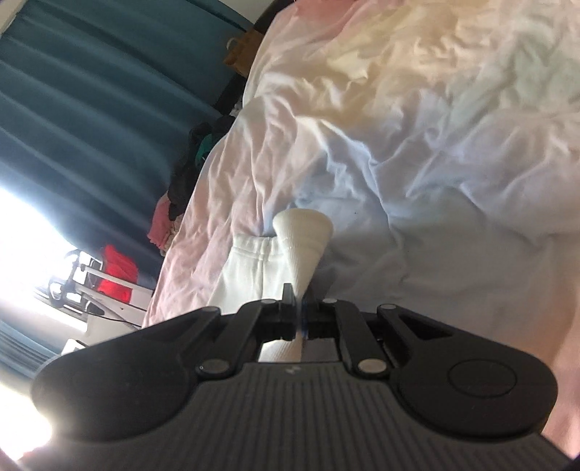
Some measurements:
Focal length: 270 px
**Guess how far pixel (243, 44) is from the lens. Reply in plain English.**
Pixel (243, 44) lies at roughly 1.21 m from the camera.

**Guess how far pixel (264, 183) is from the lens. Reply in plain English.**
Pixel (264, 183) lies at roughly 0.39 m from the camera.

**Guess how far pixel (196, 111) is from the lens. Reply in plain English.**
Pixel (196, 111) lies at roughly 1.44 m from the camera.

